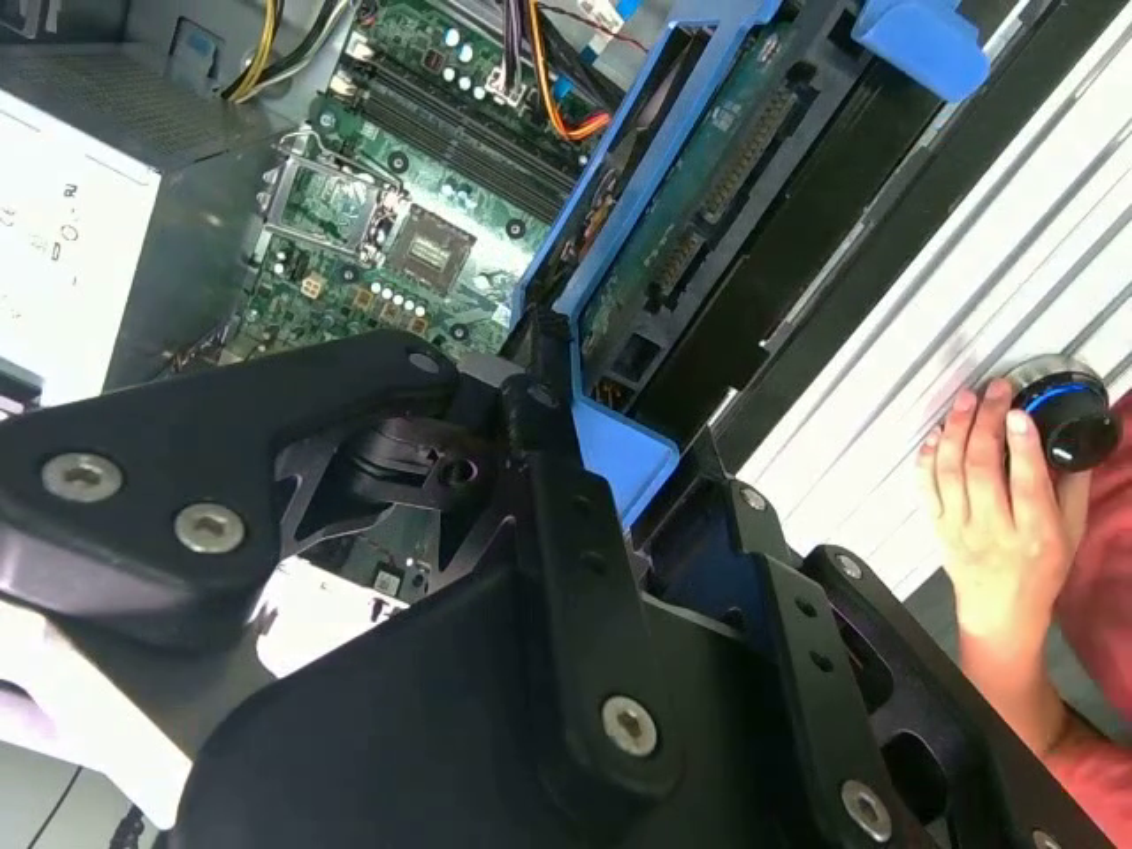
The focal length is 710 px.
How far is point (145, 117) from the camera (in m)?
0.296
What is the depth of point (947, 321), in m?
0.453
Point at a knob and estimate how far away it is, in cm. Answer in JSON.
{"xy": [1062, 416], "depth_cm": 43.3}
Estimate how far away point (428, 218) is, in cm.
40.7
